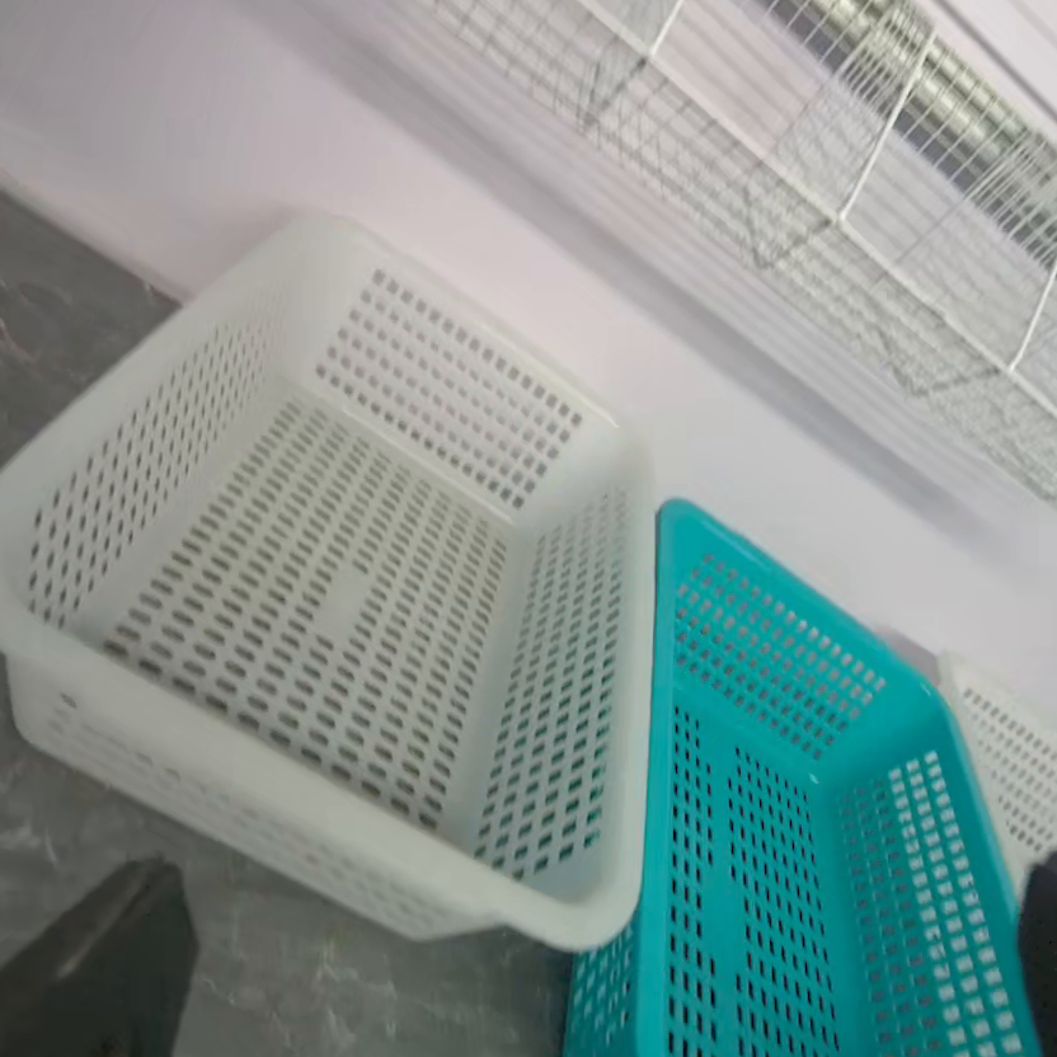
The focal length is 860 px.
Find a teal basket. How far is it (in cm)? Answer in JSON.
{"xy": [795, 1033], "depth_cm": 46.3}
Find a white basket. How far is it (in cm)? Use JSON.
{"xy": [305, 573], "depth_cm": 45.9}
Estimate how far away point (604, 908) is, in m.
0.309
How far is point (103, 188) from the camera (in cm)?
55.2
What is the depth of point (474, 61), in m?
0.514
